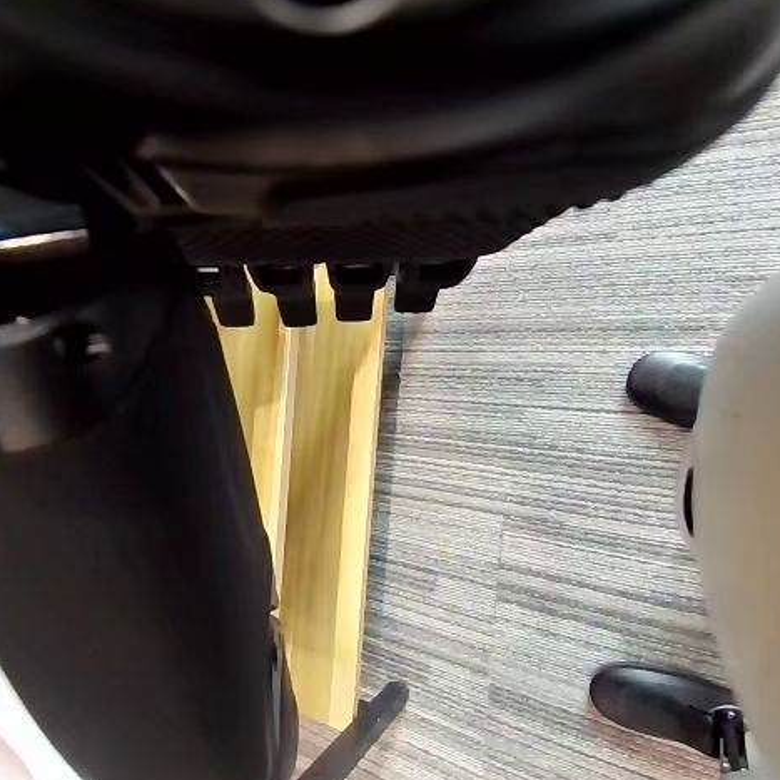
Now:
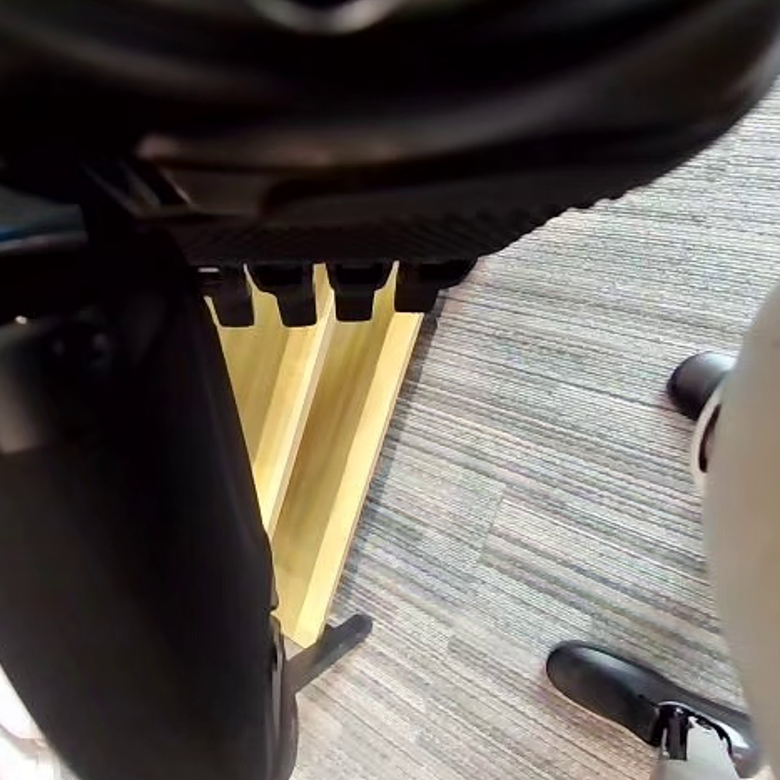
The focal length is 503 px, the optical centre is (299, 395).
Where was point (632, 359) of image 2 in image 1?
[586, 373]
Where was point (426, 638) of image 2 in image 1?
[466, 693]
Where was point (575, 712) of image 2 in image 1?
[632, 739]
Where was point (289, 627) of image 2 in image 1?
[324, 712]
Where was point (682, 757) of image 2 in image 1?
[744, 766]
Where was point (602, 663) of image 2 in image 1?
[644, 681]
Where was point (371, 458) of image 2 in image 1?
[365, 516]
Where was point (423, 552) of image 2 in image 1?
[440, 601]
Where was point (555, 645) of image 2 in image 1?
[594, 672]
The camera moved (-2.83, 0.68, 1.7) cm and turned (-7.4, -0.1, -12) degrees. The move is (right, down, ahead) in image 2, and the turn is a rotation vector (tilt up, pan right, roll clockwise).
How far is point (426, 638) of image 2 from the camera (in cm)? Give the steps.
In image 1: (466, 693)
Lens distortion: small
Without the rotation = (466, 693) rotated by (7.4, 0.1, 12) degrees = (401, 637)
Parallax in x = 401 - 426 = -25 px
Pixels from centre = 401 - 299 = 102 px
Depth = (focal length × move right - pixels from centre × move ahead) / parallax = (503 × (-2.83) - 102 × 1.7) / (-25) = (-1423.49 - 173.4) / (-25) = -1596.89 / (-25) = 63.9 cm
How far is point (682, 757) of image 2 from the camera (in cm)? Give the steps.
In image 1: (744, 766)
Lens distortion: too large to triangulate
Depth ≈ 43.1 cm
